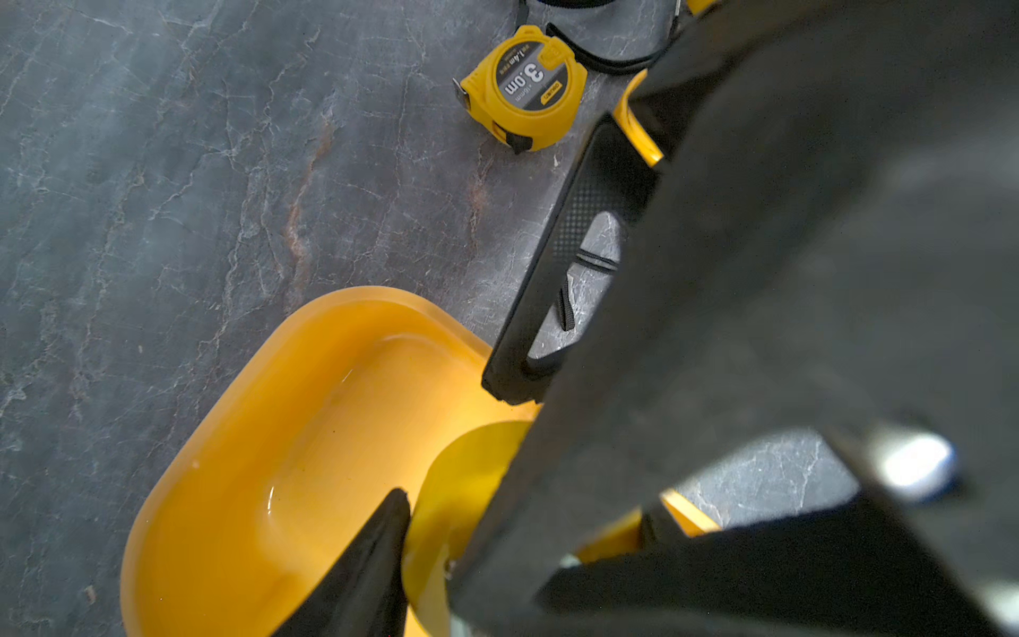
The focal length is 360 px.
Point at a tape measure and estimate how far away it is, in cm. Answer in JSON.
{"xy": [521, 91], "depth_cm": 19.9}
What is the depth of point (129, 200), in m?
0.21
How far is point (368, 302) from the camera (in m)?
0.15
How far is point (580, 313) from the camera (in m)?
0.22
